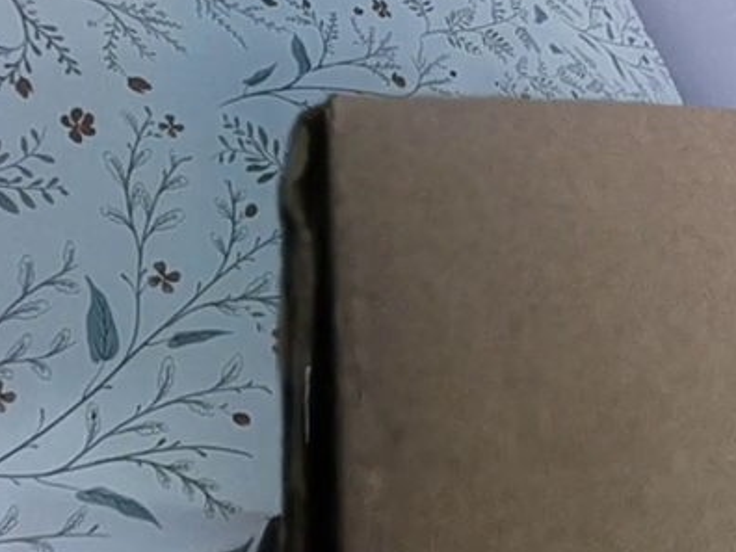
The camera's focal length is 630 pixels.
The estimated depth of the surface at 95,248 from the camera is 25 cm.
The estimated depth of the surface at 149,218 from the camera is 27 cm.
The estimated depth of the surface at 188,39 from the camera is 30 cm.
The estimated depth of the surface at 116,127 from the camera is 27 cm.
